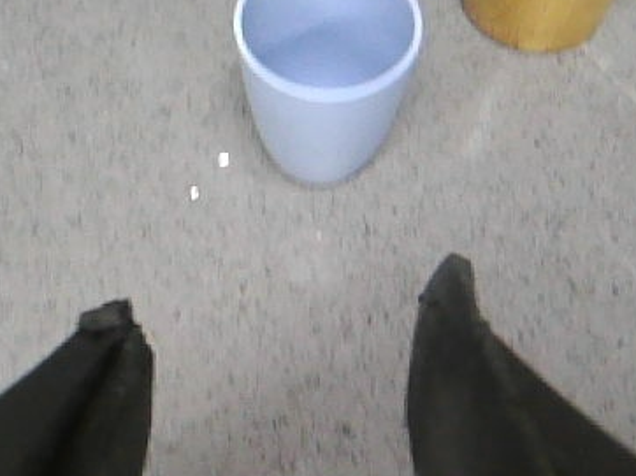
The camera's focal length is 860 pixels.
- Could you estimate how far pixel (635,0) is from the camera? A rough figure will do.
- ~494 mm.
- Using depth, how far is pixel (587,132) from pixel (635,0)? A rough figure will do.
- ~98 mm.
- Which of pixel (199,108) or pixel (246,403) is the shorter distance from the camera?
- Pixel (246,403).
